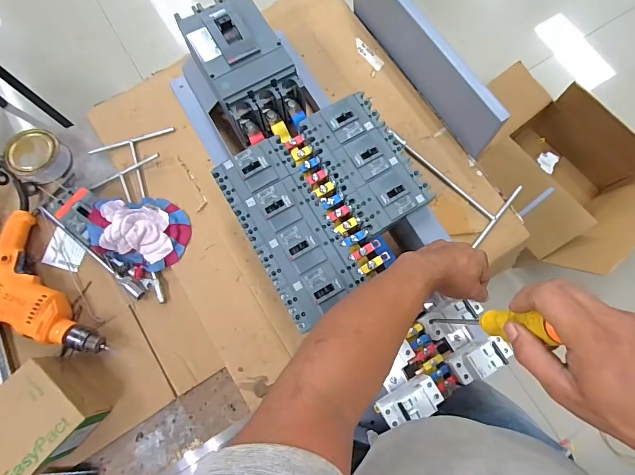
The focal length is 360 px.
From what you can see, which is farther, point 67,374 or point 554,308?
point 67,374

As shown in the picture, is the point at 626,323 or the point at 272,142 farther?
the point at 272,142

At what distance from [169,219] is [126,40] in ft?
4.778

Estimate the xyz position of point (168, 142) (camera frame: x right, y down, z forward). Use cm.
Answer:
(-31.3, -20.0, 76.4)

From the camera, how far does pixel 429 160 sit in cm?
76.8

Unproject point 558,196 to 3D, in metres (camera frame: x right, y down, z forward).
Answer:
(0.754, -0.127, 1.126)

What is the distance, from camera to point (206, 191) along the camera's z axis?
2.444 ft

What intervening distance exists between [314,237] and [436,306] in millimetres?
229

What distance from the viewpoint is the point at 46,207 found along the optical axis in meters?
0.738

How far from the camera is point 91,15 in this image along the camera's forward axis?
1.672 meters

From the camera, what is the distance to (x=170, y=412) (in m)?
0.655

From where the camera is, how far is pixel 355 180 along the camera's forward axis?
575 millimetres

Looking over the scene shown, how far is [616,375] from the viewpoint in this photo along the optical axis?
241mm

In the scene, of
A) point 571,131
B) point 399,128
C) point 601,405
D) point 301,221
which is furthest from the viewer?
point 571,131

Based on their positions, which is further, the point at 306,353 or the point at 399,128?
the point at 399,128

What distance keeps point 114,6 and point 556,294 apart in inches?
87.90

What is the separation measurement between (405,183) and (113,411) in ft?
2.153

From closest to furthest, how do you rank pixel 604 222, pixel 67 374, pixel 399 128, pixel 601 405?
pixel 601 405 → pixel 67 374 → pixel 399 128 → pixel 604 222

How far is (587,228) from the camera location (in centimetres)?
109.5

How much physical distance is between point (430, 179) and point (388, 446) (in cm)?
50.7

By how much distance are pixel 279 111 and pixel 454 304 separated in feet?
1.499

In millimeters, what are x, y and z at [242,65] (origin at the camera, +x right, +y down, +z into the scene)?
(-130, -299, 631)

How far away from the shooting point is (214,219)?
73.0 cm
